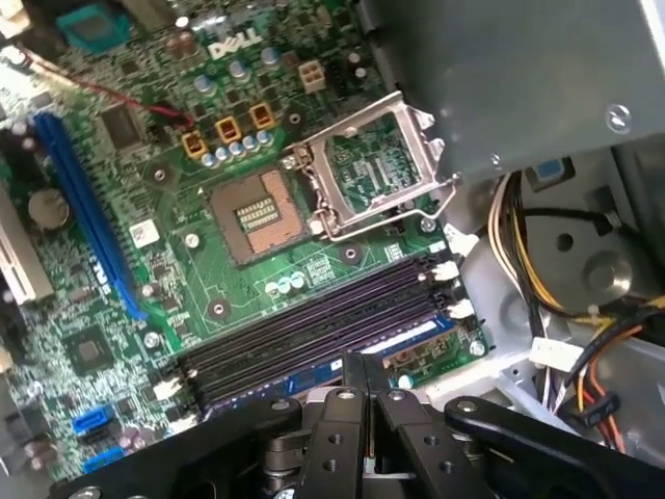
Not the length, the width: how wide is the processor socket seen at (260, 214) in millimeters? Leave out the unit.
40
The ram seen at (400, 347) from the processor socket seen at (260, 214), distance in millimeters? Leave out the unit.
96
